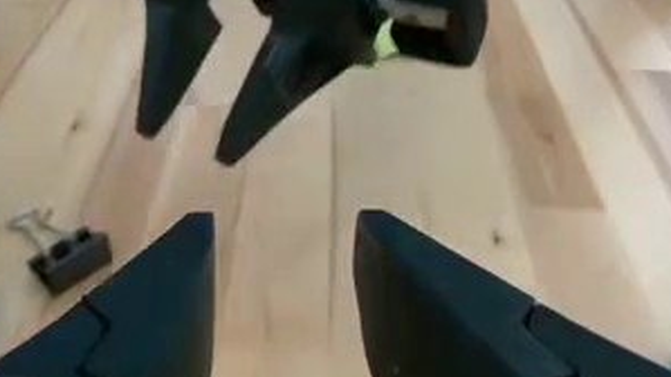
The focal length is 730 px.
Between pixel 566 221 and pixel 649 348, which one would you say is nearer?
pixel 649 348

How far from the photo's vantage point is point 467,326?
7.3 centimetres

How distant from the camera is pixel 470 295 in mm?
81

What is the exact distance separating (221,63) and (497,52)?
18.4 cm

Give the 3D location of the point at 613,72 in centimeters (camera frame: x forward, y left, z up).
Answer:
(48.6, -17.4, 7.5)

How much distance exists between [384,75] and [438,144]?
76 mm

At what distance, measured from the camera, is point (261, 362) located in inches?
11.55

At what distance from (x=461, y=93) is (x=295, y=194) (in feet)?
0.466

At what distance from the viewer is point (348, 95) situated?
445mm

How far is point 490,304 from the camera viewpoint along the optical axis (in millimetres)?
79

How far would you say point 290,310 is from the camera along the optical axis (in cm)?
31.5

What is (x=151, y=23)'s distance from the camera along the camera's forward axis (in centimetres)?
30.3

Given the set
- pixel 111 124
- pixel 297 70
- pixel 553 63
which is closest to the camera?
pixel 297 70

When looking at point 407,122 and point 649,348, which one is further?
point 407,122

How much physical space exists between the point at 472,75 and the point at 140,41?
0.221 meters

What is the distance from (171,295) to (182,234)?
0.019 meters

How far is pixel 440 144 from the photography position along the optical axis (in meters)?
0.413

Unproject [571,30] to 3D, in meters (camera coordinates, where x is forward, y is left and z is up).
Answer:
(0.528, -0.162, 0.112)

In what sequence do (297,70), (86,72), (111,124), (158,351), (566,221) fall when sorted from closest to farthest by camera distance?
1. (158,351)
2. (297,70)
3. (566,221)
4. (111,124)
5. (86,72)

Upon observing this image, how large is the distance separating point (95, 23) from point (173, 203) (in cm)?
20.7

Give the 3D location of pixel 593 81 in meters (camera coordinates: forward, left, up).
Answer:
(0.475, -0.158, 0.067)

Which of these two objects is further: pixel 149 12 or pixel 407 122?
pixel 407 122

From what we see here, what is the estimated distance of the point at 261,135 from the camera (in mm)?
290
